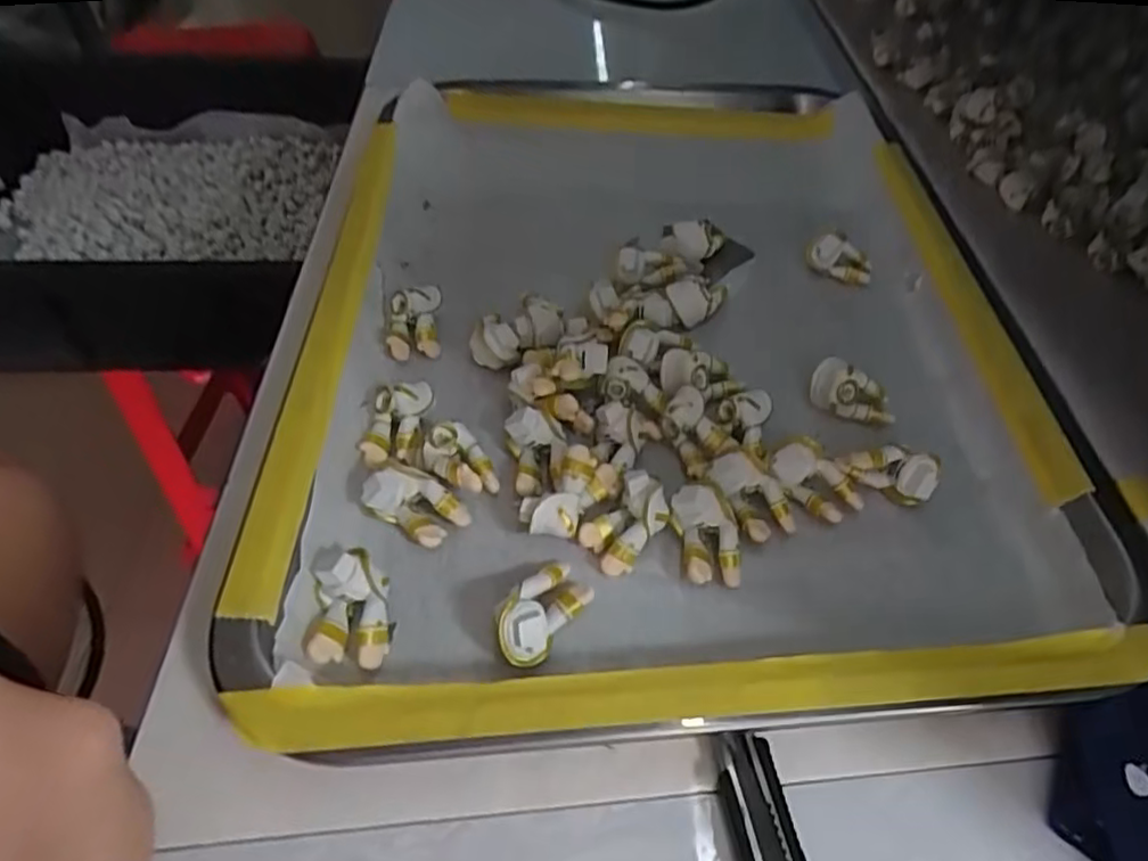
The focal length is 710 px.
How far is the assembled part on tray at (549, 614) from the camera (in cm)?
19.8
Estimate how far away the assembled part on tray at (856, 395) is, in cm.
25.7
